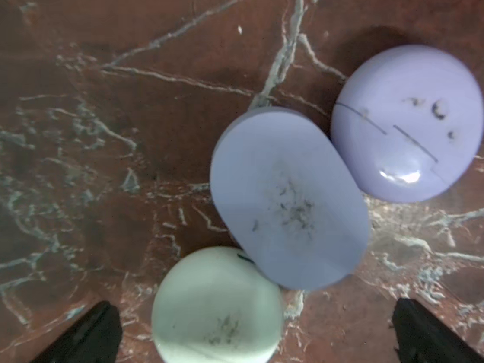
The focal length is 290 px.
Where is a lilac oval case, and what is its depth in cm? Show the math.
Position in the image: (408, 117)
Edges: (372, 57), (448, 187)
Span in the image = sqrt((448 - 372)**2 + (187 - 57)**2) = 151 px
Real span ~ 4.7 cm
Distance = focal length * real span / span in the image = 290 * 4.7 / 151 = 9.0 cm
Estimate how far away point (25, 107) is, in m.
0.102
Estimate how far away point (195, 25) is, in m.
0.100
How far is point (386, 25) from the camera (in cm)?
10.3
